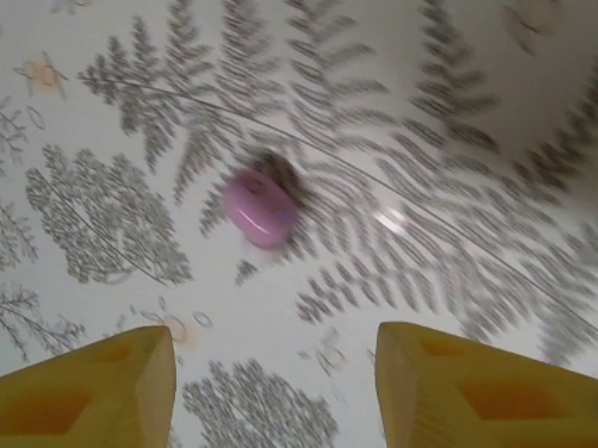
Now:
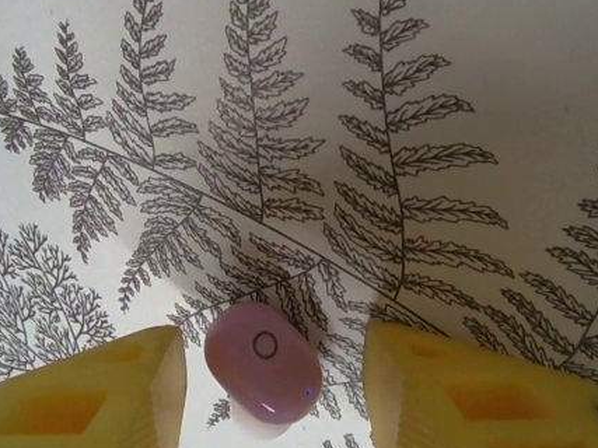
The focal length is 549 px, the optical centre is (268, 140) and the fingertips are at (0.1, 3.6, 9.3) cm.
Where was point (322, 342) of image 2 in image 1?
[297, 197]
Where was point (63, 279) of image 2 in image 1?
[140, 190]
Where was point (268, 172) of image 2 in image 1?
[254, 85]
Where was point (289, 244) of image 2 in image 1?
[271, 131]
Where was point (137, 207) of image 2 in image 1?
[183, 126]
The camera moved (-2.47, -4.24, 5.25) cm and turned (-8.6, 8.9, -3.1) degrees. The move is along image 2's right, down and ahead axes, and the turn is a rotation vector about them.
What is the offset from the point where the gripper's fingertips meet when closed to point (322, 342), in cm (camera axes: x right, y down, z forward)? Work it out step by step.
Match in image 1: (297, 197)
Lens distortion: small
Without the rotation = (297, 197) rotated by (8.6, -8.9, 3.1) degrees = (211, 113)
Shift in y = 113 - 342 = -229 px
Pixels from centre = 113 - 140 = -27 px
Depth = (focal length * move down - pixels from centre * move ahead) / shift = (549 * (-4.24) - (-27) * 5.25) / (-229) = (-2327.76 - (-141.75)) / (-229) = -2186.01 / (-229) = 9.5 cm
Right of the camera = (x - centre x) * depth / focal length = (322 - 268) * 9.5 / 549 = 0.9 cm
Down from the camera = (y - centre y) * depth / focal length = (342 - 140) * 9.5 / 549 = 3.5 cm
From the fingertips = (right, down, depth) - fingertips = (0.9, 3.5, 9.5) - (0.1, 3.6, 9.3) = (0.8, -0.1, 0.2) cm
Would closing now pinch that exact spot? yes
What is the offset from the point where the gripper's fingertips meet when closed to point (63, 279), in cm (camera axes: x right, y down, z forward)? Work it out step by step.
Match in image 1: (140, 190)
Lens distortion: small
Without the rotation = (140, 190) rotated by (8.6, -8.9, 3.1) degrees = (46, 98)
Shift in y = 98 - 279 = -181 px
Pixels from centre = 98 - 140 = -42 px
Depth = (focal length * move down - pixels from centre * move ahead) / shift = (549 * (-4.24) - (-42) * 5.25) / (-181) = (-2327.76 - (-220.5)) / (-181) = -2107.26 / (-181) = 11.6 cm
Right of the camera = (x - centre x) * depth / focal length = (63 - 268) * 11.6 / 549 = -4.3 cm
Down from the camera = (y - centre y) * depth / focal length = (279 - 140) * 11.6 / 549 = 2.9 cm
From the fingertips = (right, down, depth) - fingertips = (-4.3, 2.9, 11.6) - (0.1, 3.6, 9.3) = (-4.4, -0.7, 2.3) cm
Would closing now pinch that exact spot? no
